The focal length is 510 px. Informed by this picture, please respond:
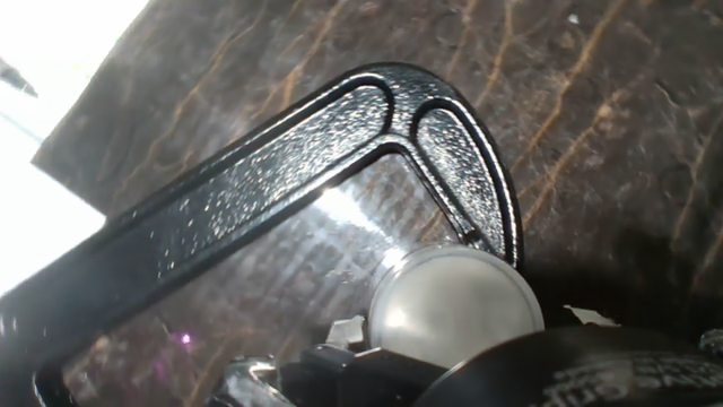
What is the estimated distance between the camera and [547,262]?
0.272 meters

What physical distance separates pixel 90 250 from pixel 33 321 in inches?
1.80

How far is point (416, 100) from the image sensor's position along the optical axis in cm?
26.0

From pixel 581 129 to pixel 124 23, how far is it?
25.4cm

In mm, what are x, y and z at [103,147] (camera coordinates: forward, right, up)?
(277, -143, 32)

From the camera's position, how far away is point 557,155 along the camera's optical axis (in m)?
0.275

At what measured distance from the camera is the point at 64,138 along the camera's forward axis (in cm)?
27.7

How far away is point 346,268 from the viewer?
27.3 cm

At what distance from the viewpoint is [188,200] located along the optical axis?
264 mm

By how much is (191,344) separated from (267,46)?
0.164 m

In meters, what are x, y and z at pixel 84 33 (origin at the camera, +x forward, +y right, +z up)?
(0.280, -0.156, 0.095)

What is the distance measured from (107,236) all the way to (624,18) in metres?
0.297

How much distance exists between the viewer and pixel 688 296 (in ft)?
0.891

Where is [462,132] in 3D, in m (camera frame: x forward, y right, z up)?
(0.260, 0.048, 0.038)

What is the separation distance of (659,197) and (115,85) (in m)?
0.298

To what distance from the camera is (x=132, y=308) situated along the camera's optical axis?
0.874 ft

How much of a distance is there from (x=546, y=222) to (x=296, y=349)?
149 mm

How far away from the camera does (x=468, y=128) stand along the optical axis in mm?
260
